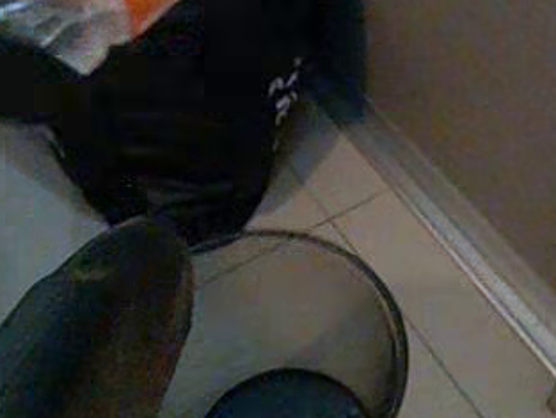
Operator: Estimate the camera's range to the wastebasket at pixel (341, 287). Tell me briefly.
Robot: 62 cm, roughly.
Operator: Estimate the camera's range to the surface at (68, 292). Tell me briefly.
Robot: 8 cm, roughly.
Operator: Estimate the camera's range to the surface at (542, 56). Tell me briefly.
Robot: 63 cm, roughly.
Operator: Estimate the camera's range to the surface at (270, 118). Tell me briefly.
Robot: 92 cm, roughly.
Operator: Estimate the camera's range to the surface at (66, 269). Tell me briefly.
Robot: 8 cm, roughly.
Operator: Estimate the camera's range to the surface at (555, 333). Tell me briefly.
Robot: 80 cm, roughly.
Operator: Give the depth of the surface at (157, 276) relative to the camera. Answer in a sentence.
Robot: It's 9 cm away.
